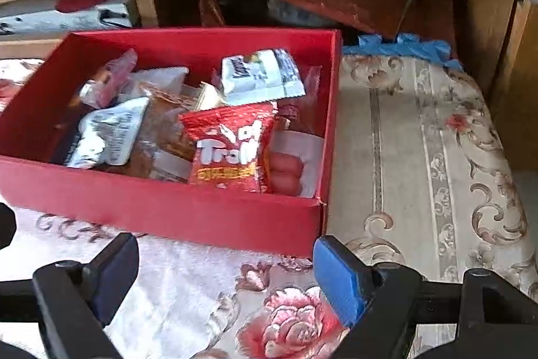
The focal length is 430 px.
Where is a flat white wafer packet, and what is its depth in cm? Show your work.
Pixel: (263, 77)
Edge pixels: (220, 84), (298, 70)
Size in pixels = √((298 - 220)² + (84 - 70)²) = 79 px
Physical size ≈ 6.0 cm
Distance = focal length · physical size / size in pixels = 430 · 6.0 / 79 = 32.7 cm
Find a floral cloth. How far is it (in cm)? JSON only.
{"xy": [420, 159], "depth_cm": 32.9}
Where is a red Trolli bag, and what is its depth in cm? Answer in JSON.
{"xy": [229, 147], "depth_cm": 30.9}
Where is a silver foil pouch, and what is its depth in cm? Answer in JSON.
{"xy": [106, 137], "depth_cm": 31.6}
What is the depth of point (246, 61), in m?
0.351
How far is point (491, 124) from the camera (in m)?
0.336
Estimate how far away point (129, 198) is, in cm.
28.4
